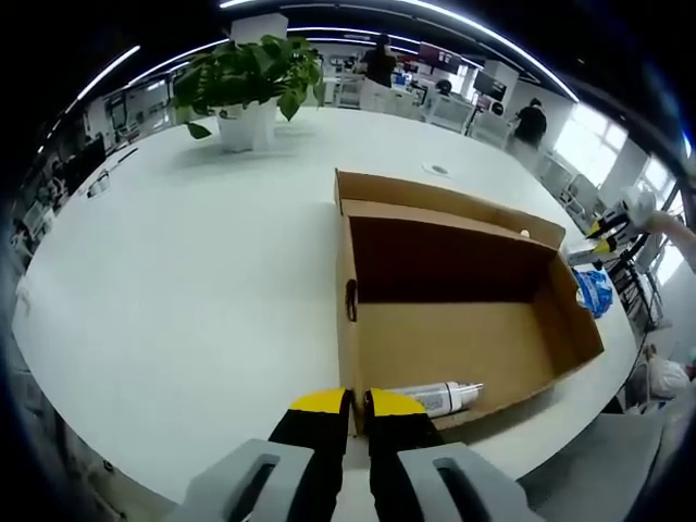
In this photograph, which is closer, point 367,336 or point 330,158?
point 367,336

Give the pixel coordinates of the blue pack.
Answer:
(595,291)

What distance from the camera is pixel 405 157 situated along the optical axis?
19.52 inches

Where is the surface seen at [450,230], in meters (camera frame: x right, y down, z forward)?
(0.081, -0.047, 0.188)

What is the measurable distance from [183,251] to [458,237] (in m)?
0.33

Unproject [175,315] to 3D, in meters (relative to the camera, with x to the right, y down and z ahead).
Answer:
(-0.200, 0.035, 0.190)

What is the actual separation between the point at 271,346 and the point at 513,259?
0.930ft

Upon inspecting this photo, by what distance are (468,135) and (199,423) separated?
11.050 feet

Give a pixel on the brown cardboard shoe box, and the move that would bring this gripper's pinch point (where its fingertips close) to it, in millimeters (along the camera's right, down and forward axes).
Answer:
(457,337), offset (108, 8, 101)

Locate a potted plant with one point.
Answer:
[251, 71]

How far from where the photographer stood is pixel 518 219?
304mm

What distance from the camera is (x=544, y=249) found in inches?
8.62

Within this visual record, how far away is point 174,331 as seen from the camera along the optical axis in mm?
180

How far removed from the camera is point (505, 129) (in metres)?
2.10

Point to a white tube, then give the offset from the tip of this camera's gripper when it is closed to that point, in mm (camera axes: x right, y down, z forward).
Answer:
(437, 396), offset (65, 39, 35)

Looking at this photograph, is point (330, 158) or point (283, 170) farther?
point (330, 158)

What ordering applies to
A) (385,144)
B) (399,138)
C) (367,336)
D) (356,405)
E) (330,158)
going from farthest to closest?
(399,138)
(385,144)
(330,158)
(367,336)
(356,405)

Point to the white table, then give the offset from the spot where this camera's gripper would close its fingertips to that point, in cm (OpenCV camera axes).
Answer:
(162, 284), offset (-24.1, -5.0, 8.3)

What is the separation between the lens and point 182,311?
0.20 m

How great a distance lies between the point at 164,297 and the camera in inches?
7.80

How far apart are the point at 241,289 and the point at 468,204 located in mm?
356

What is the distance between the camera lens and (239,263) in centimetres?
24.3
